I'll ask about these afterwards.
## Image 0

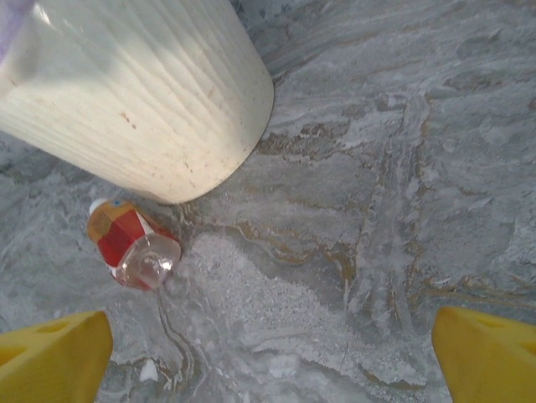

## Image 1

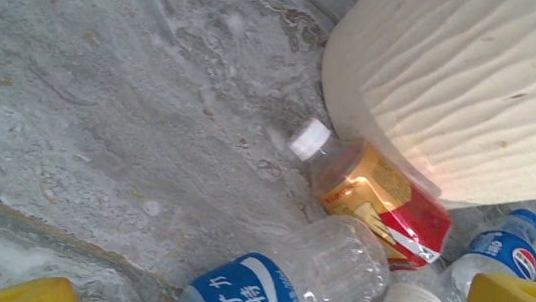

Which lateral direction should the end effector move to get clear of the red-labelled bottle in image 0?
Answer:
right
